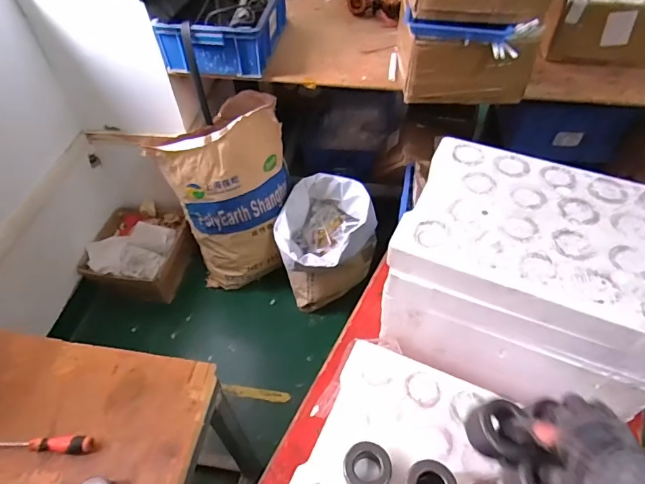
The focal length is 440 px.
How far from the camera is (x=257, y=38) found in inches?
46.52

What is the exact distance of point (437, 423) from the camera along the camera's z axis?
2.081 ft

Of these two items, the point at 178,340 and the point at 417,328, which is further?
the point at 178,340

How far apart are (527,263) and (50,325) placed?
149.7cm

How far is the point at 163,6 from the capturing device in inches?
45.17

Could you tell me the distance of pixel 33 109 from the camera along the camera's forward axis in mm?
1334

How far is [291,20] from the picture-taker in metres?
1.497

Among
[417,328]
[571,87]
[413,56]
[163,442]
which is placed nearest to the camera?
[417,328]

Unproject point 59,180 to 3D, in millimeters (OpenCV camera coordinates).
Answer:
(-873, -204, 1470)

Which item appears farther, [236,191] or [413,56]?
[236,191]

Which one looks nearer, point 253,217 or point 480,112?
point 253,217

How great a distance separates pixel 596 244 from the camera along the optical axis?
59.6 centimetres

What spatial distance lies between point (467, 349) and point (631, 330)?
0.738 feet

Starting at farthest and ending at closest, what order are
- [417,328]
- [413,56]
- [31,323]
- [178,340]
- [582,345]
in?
[178,340] → [31,323] → [413,56] → [417,328] → [582,345]

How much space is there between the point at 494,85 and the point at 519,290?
0.739 metres

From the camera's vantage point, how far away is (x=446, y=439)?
0.621 metres

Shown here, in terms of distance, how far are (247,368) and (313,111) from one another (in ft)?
3.852

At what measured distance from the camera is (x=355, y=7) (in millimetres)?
1494

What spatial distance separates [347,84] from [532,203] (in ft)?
2.463

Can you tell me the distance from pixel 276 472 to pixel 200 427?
167mm

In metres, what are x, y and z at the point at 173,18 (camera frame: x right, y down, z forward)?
(-0.392, -0.587, 1.164)

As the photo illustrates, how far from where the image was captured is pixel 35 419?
2.610ft

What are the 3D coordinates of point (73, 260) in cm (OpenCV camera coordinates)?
(-88.0, 6.4, 156.8)
